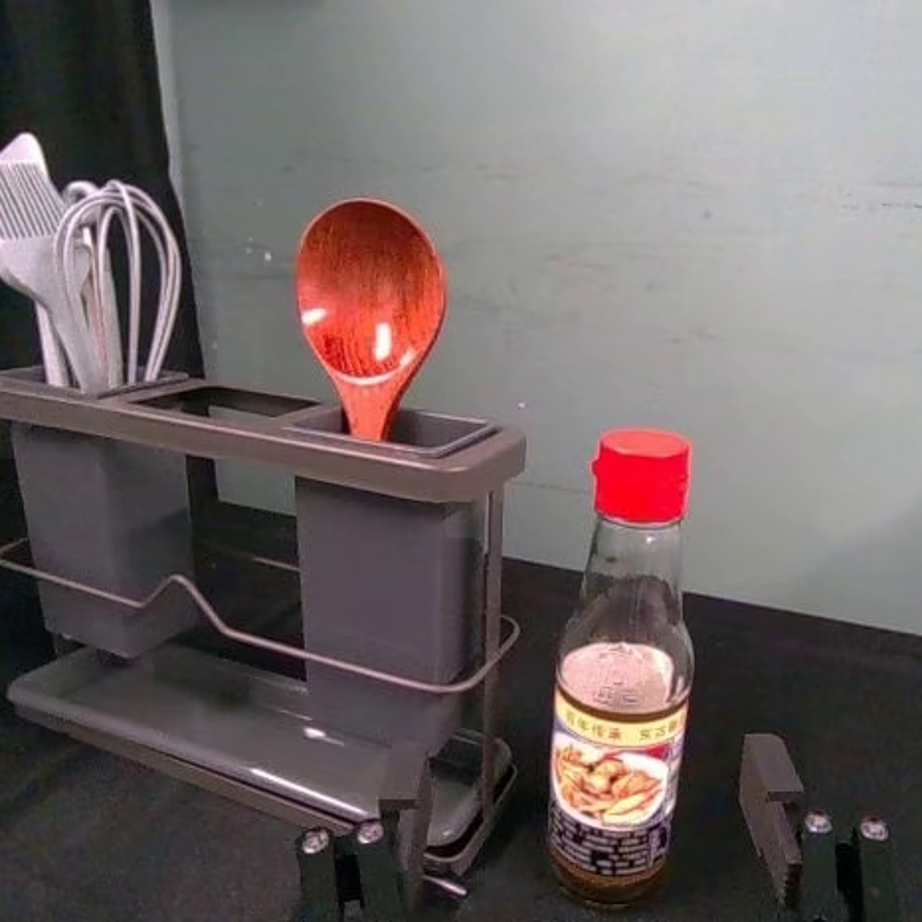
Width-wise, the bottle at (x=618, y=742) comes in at 4 centimetres.
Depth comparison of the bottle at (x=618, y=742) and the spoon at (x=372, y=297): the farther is the spoon.
